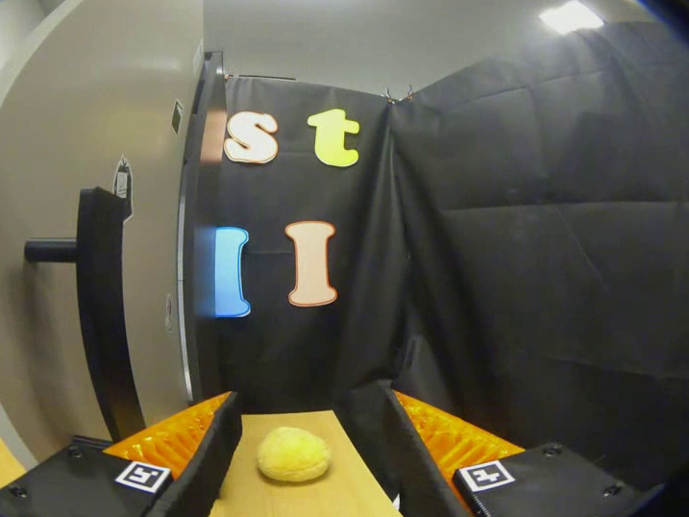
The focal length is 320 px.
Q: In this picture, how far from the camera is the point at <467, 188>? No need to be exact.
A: The point at <467, 188> sits about 31 in away.
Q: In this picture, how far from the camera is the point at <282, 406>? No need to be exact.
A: The point at <282, 406> sits about 36 in away.
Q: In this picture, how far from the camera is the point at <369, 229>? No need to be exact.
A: The point at <369, 229> sits about 42 in away.
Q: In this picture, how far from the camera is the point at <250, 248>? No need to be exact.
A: The point at <250, 248> sits about 37 in away.
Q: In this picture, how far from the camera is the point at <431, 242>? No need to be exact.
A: The point at <431, 242> sits about 36 in away.
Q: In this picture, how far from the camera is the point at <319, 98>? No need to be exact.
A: The point at <319, 98> sits about 43 in away.
